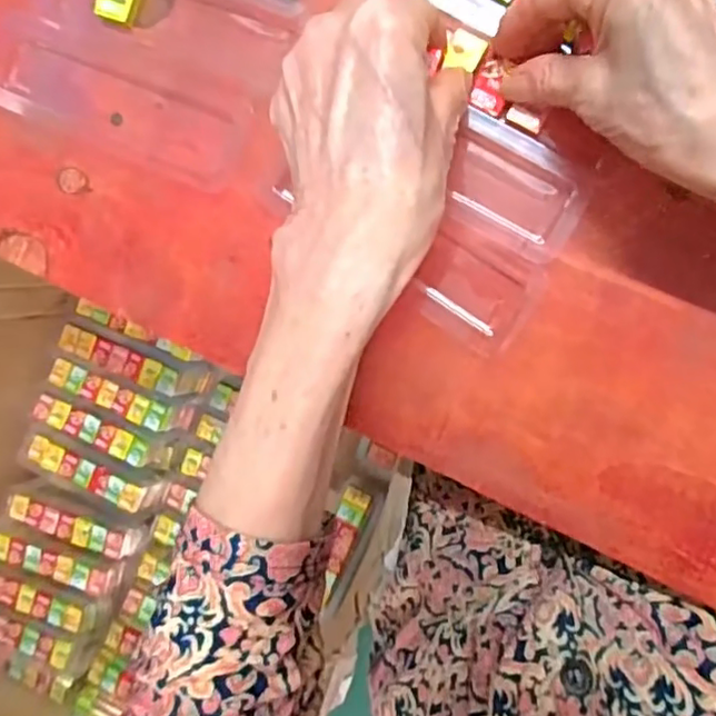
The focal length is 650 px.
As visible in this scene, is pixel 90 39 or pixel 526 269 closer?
pixel 526 269

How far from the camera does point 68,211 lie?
33.3cm

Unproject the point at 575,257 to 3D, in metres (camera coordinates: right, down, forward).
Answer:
(0.098, -0.046, 0.282)

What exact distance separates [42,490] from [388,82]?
2.046 feet

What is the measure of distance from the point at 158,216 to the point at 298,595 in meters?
0.184

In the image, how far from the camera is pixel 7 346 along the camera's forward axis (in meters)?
0.632

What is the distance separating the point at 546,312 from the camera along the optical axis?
28.8 cm

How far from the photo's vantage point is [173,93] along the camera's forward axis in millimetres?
311

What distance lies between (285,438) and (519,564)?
0.684 ft

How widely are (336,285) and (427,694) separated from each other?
0.264m

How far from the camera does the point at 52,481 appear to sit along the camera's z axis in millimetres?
695

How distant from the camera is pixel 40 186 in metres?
0.335

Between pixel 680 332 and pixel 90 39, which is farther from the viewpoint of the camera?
pixel 90 39

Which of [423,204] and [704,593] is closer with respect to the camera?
[423,204]

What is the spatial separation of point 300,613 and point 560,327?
0.159m

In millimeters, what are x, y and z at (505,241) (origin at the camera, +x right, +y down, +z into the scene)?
(68, -54, 287)

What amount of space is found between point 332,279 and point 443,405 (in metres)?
0.112

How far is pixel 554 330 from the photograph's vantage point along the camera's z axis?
28.8cm

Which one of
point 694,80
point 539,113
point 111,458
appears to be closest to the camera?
point 694,80

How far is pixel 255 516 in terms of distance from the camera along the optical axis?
24.5 centimetres

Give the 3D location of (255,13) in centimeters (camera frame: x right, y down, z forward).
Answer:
(-4.8, -16.2, 29.5)

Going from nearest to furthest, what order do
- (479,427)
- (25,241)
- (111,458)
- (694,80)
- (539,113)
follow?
(694,80) < (539,113) < (479,427) < (25,241) < (111,458)

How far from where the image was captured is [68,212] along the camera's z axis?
333 mm
